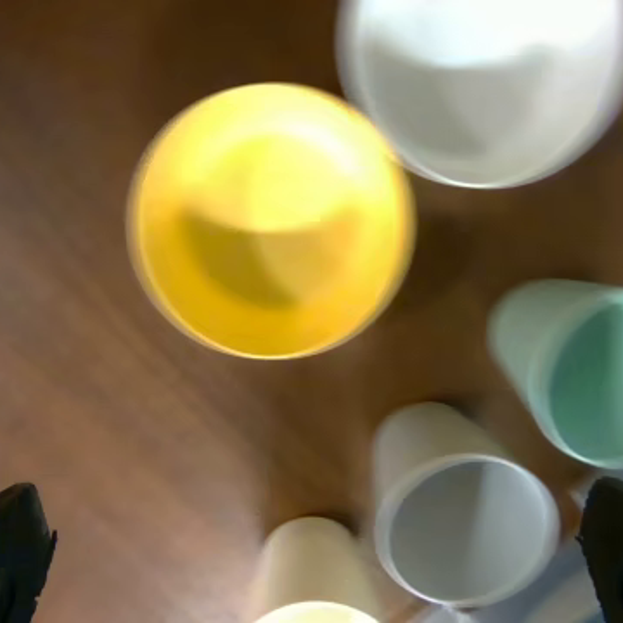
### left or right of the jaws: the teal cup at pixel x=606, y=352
Right.

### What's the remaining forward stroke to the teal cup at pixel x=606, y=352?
15.8 centimetres.

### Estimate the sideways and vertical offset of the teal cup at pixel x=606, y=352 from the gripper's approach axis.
Right: 13.4 centimetres, then down: 6.0 centimetres.

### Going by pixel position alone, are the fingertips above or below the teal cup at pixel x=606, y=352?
Below.

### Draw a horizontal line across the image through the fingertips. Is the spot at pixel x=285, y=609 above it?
No.

